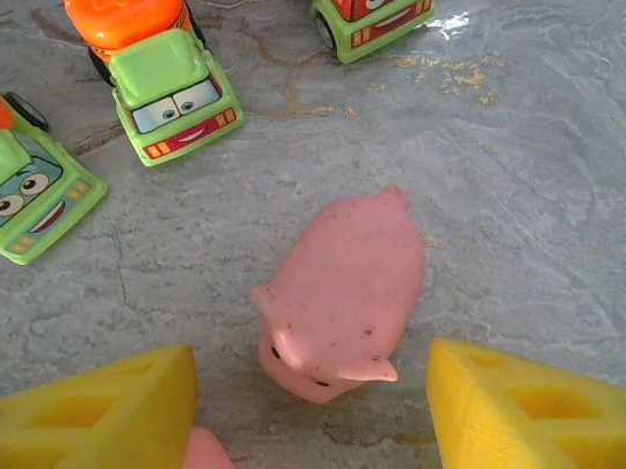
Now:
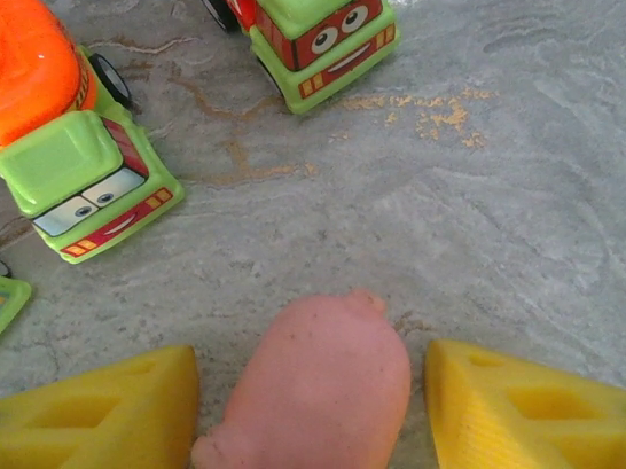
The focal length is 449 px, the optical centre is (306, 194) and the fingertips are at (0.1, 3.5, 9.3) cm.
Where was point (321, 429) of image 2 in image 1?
[354, 286]
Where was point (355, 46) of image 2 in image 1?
[400, 8]
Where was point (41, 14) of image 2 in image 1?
out of view
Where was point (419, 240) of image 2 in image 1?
[437, 175]
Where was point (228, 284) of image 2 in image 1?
[273, 198]
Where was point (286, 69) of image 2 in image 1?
[342, 20]
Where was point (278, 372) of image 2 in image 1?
[321, 242]
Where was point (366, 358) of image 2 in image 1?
[394, 235]
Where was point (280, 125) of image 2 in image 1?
[328, 74]
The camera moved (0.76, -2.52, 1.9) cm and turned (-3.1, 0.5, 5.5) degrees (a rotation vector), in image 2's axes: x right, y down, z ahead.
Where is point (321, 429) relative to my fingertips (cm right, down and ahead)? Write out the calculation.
Same point in image 1: (354, 286)
Lens distortion: small
Without the rotation = (354, 286) rotated by (3.1, -0.5, -5.5) degrees = (357, 256)
Shift in y = 256 - 429 = -173 px
Pixels from centre = 256 - 194 = 62 px
Depth = (focal length · move down - pixels from centre · move ahead) / shift = (449 · (-2.52) - 62 · 1.9) / (-173) = (-1131.48 - 117.8) / (-173) = -1249.28 / (-173) = 7.2 cm
Right of the camera = (x - centre x) · depth / focal length = (321 - 306) · 7.2 / 449 = 0.2 cm
Down from the camera = (y - centre y) · depth / focal length = (429 - 194) · 7.2 / 449 = 3.8 cm
From the fingertips = (right, down, depth) - fingertips = (0.2, 3.8, 7.2) - (0.1, 3.5, 9.3) = (0.1, 0.3, -2.1) cm
Would the fingertips close on that exact spot? yes
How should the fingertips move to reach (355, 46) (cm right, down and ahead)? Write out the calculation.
Same point in image 1: (400, 8)
Lens distortion: small
Without the rotation = (400, 8) rotated by (3.1, -0.5, -5.5) degrees = (378, -29)
Shift in y = -29 - 46 = -75 px
Pixels from centre = -29 - 194 = -223 px
Depth = (focal length · move down - pixels from centre · move ahead) / shift = (449 · (-2.52) - (-223) · 1.9) / (-75) = (-1131.48 - (-423.7)) / (-75) = -707.78 / (-75) = 9.4 cm
Right of the camera = (x - centre x) · depth / focal length = (355 - 306) · 9.4 / 449 = 1.0 cm
Down from the camera = (y - centre y) · depth / focal length = (46 - 194) · 9.4 / 449 = -3.1 cm
From the fingertips = (right, down, depth) - fingertips = (1.0, -3.1, 9.4) - (0.1, 3.5, 9.3) = (0.9, -6.6, 0.1) cm
Would the fingertips close on that exact spot? no
